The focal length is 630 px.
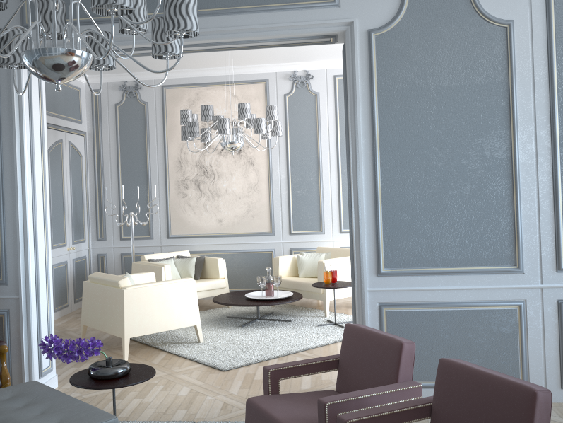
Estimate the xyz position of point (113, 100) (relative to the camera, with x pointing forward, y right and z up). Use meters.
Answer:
(7.49, -2.04, 1.34)

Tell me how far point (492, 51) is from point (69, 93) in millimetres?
5008

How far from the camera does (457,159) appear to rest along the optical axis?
365 centimetres

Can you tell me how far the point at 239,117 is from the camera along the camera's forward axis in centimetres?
558

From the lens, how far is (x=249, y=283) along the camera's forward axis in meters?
7.45

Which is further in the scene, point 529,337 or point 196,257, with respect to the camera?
point 196,257

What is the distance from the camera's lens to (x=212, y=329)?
227 inches

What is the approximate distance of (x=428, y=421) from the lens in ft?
11.2

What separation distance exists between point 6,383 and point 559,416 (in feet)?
9.85

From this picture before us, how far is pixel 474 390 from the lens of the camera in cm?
216

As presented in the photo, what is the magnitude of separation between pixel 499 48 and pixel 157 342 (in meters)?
3.53

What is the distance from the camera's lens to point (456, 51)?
3630 millimetres

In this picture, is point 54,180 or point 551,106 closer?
point 551,106

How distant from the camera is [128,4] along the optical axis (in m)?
1.72

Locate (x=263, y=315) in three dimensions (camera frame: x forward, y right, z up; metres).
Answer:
(6.39, -0.18, -1.05)

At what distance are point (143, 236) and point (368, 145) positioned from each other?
4.46 m

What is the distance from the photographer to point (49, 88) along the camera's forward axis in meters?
6.53

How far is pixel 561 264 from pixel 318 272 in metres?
2.94

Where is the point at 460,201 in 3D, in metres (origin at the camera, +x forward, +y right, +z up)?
(3.66, 1.03, 0.06)

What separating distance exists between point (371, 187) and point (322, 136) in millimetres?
3706

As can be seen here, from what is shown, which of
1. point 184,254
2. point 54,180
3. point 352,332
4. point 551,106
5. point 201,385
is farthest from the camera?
point 184,254

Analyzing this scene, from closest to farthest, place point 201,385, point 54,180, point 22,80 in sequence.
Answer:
1. point 22,80
2. point 201,385
3. point 54,180

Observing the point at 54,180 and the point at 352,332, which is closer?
the point at 352,332
